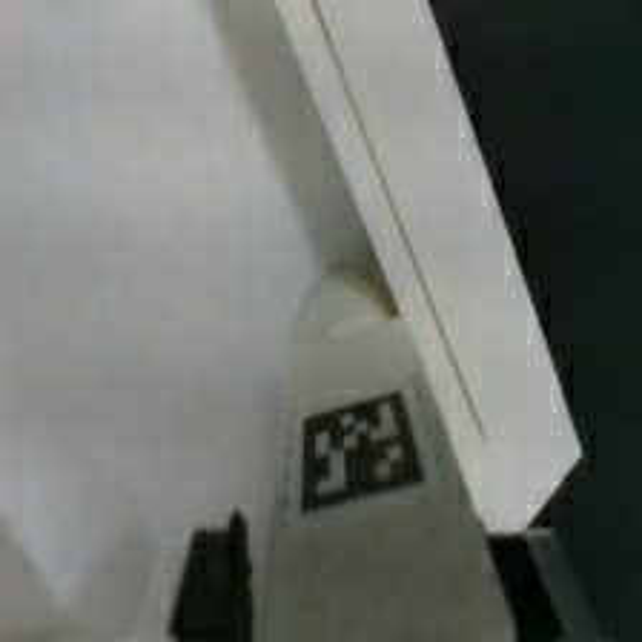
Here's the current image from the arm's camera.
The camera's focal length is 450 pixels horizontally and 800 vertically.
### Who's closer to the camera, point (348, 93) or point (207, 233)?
point (348, 93)

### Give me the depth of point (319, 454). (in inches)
3.0

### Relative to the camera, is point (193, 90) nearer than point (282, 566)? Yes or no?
no

